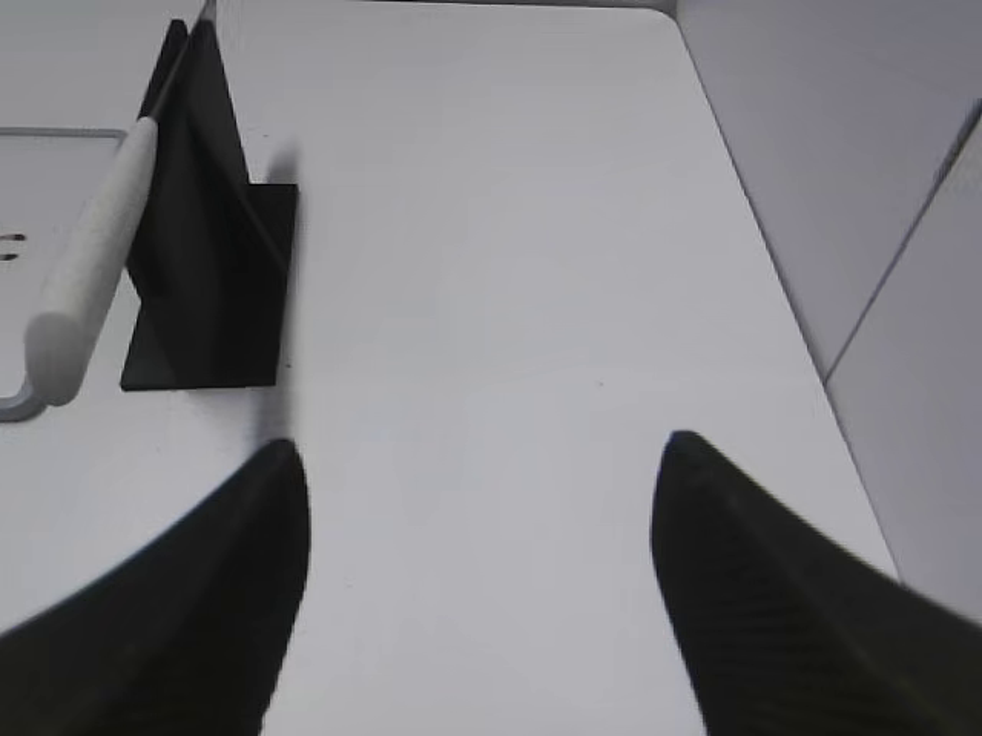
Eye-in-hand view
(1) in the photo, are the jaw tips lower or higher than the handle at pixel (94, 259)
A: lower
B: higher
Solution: A
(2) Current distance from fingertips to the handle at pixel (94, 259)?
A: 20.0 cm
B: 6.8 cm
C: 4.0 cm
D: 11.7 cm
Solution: A
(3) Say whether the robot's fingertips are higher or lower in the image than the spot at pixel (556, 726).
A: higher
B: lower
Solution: A
